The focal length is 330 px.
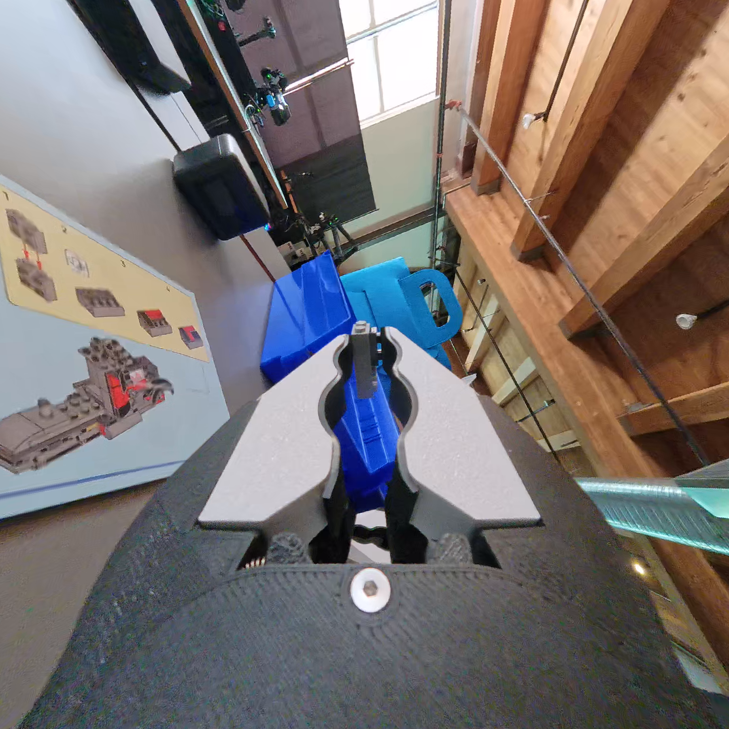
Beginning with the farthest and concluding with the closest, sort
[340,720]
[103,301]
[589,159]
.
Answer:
1. [589,159]
2. [103,301]
3. [340,720]

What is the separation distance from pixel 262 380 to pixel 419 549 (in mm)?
224

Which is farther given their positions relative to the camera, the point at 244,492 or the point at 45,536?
the point at 45,536

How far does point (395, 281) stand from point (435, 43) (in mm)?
4302

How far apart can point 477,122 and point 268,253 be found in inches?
192.88

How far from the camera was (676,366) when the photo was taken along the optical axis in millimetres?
2911

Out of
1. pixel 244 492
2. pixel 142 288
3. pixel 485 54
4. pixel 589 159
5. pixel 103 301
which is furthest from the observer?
pixel 485 54

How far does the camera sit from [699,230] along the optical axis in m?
2.267

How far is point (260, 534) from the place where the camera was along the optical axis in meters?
0.062

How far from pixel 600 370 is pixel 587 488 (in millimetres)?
1335

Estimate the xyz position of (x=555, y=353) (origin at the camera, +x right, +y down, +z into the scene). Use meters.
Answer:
(2.268, -0.123, 3.860)

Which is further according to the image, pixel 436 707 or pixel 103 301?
pixel 103 301

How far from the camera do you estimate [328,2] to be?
2829mm

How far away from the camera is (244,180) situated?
1.007 ft

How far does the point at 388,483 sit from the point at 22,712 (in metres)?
0.373

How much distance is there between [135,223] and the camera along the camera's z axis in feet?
0.680

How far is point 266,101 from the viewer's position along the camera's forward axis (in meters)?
2.149

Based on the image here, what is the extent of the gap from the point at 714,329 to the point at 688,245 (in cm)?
68.1

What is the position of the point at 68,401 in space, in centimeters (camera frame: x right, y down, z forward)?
(-10.6, 1.3, 11.8)

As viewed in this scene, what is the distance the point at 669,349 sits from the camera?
2.922 metres

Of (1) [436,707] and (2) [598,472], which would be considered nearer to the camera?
(1) [436,707]

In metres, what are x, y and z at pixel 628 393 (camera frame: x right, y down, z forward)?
(2.936, 0.332, 3.593)

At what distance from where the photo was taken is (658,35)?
2180 mm
